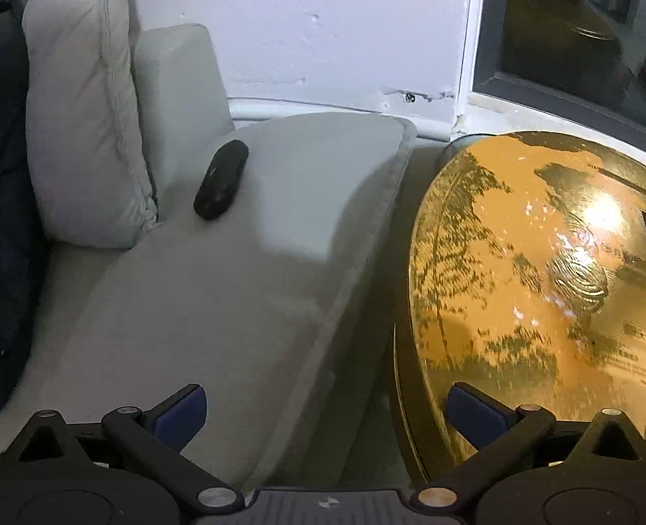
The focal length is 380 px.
- estimated 3D distance, the surface at (448, 335) to the surface at (387, 147): 0.271 m
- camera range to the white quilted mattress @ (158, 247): not in this picture
- pixel of the cushion: (83, 109)
- viewer distance to the surface at (326, 189): 0.358 m
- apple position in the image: no apple in this image
- grey sofa seat (x, y): (224, 286)
